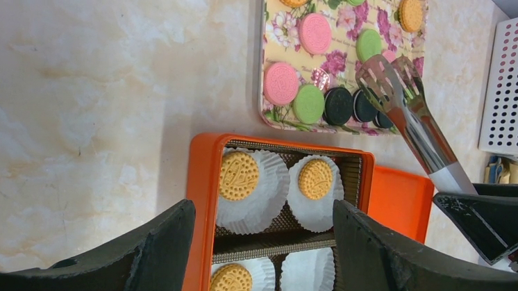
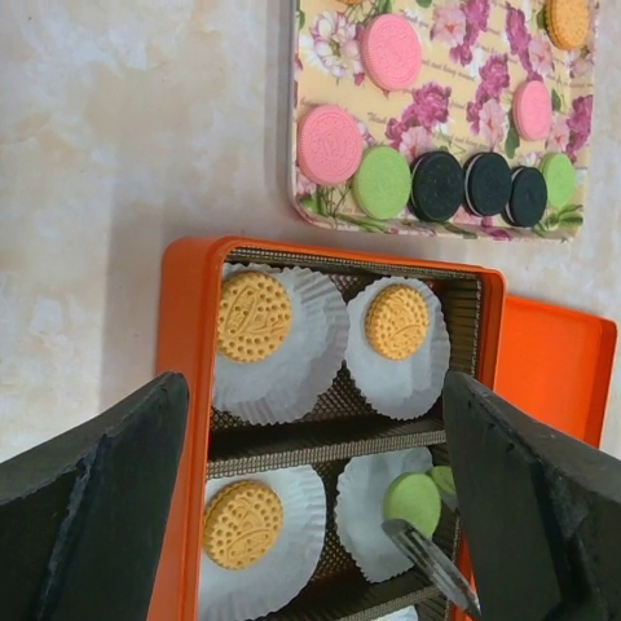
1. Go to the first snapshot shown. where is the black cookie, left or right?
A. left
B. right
B. right
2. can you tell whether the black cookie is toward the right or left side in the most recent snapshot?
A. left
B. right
B. right
